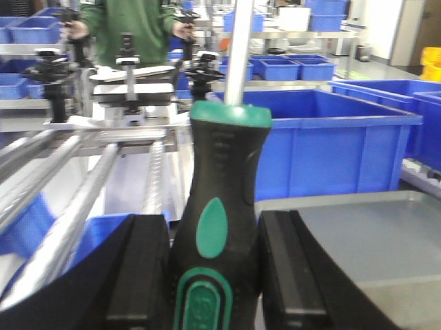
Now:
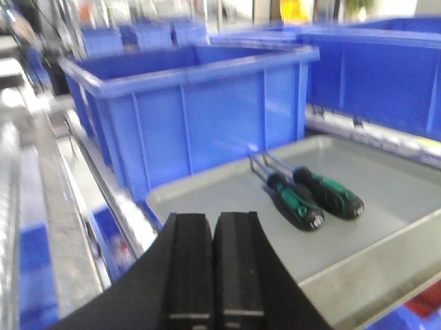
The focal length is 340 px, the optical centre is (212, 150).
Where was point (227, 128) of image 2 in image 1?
[326, 167]
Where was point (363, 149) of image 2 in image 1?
out of view
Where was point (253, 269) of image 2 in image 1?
on the gripper
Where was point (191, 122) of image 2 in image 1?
[297, 157]
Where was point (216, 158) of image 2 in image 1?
[312, 189]
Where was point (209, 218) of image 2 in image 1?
hidden
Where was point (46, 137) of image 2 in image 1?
[185, 146]
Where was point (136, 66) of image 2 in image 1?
[262, 102]
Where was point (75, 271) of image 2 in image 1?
hidden
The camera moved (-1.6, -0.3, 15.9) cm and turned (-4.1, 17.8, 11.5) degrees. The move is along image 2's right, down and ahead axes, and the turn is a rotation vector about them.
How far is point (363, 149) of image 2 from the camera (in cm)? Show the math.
Same point in image 1: out of view, so can't triangulate
Depth by eye: about 53.5 cm
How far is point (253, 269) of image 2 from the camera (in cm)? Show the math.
Same point in image 1: it moves with the camera, so can't triangulate
Depth by eye: about 8.5 cm
